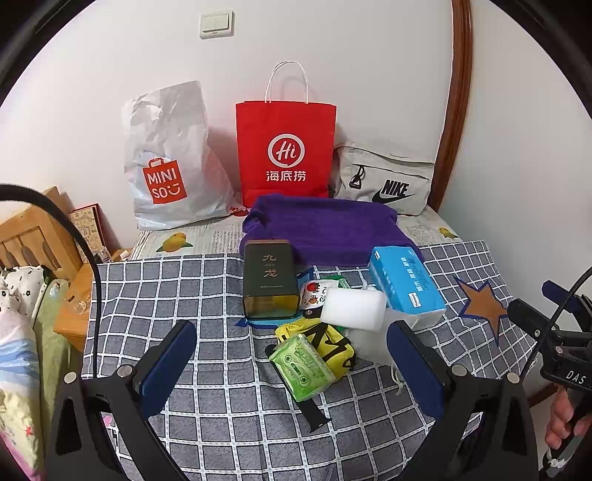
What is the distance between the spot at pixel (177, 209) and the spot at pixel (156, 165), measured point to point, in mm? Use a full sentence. The spot at pixel (177, 209) and the spot at pixel (156, 165) are 117 mm apart.
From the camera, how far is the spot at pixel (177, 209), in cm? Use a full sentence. From the viewpoint of this photo, the spot at pixel (177, 209) is 46 cm away.
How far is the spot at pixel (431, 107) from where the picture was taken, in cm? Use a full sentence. From the lens, the spot at pixel (431, 107) is about 57 cm away.
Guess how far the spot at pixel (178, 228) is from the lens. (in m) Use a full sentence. The z-distance from the camera to the spot at pixel (178, 228) is 0.50 m.
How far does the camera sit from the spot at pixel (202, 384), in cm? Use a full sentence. The camera sees the spot at pixel (202, 384) at a depth of 25 cm.
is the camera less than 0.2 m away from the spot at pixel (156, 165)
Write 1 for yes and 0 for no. 0
